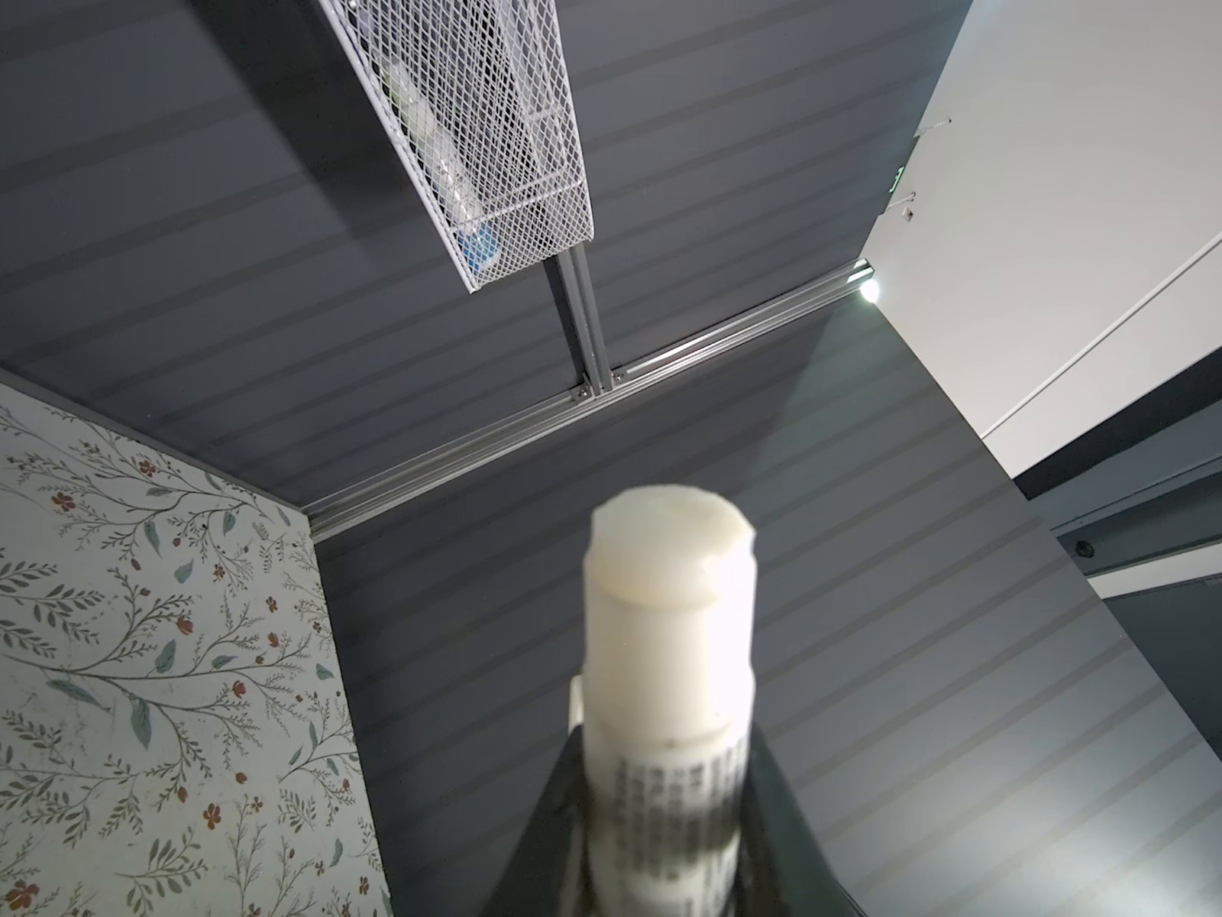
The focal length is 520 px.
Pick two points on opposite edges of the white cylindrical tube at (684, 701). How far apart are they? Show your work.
True size ≈ 2.4 cm
Endpoints: (583, 700), (753, 703)
Size in the image = √((753 − 583)² + (703 − 700)²) = 170 px
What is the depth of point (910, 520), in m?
0.72
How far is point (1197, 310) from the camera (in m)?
1.42
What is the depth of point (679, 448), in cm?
78.2
